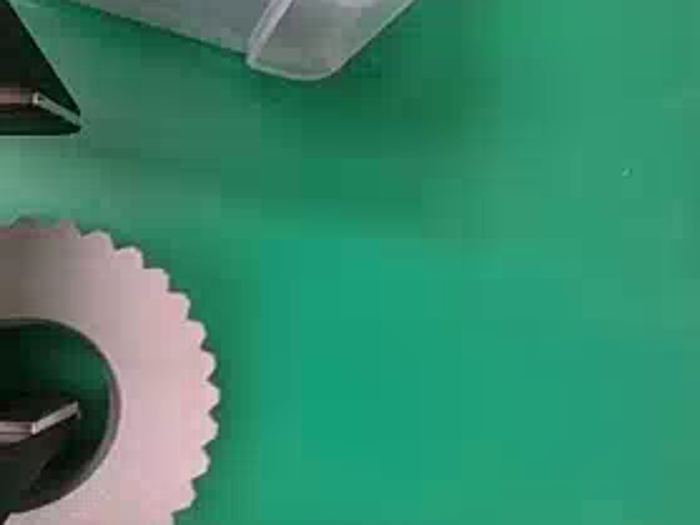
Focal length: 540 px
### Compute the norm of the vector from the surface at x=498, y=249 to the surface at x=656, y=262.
12.5 cm

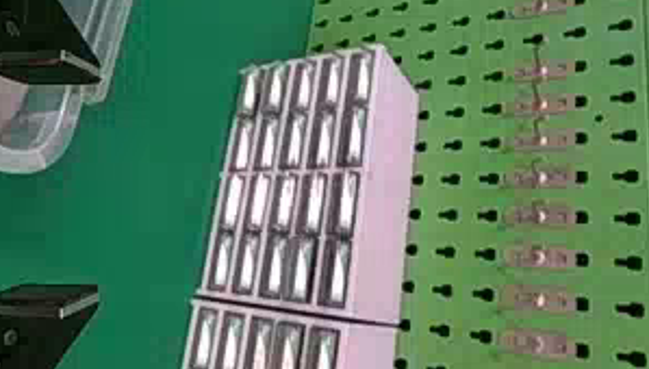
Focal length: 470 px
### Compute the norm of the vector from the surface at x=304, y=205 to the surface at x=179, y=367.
26.0 cm

